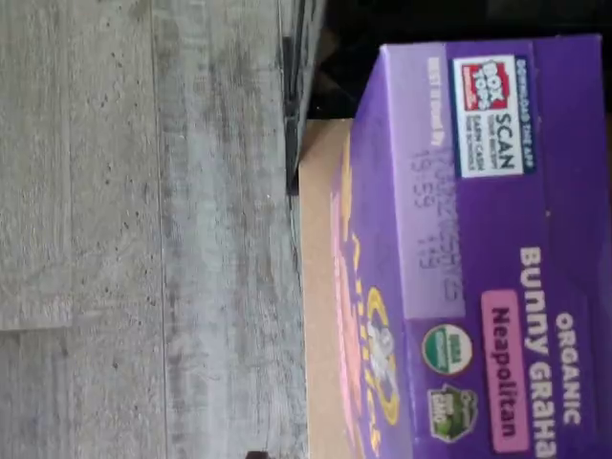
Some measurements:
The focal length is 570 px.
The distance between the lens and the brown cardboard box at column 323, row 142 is 12.6 in.
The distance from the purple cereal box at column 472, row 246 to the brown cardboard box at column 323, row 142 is 8.4 in.
